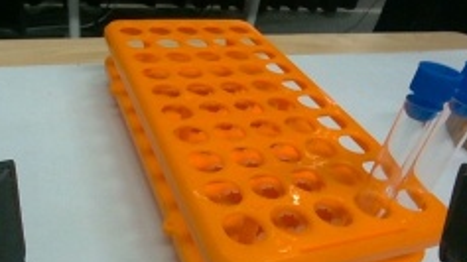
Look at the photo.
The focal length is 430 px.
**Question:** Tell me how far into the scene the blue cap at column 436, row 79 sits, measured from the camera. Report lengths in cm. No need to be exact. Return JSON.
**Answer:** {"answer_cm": 16}

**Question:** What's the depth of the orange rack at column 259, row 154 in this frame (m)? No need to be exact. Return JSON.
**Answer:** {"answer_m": 0.22}

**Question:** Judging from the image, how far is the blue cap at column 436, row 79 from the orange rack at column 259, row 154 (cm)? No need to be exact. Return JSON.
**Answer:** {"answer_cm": 9}

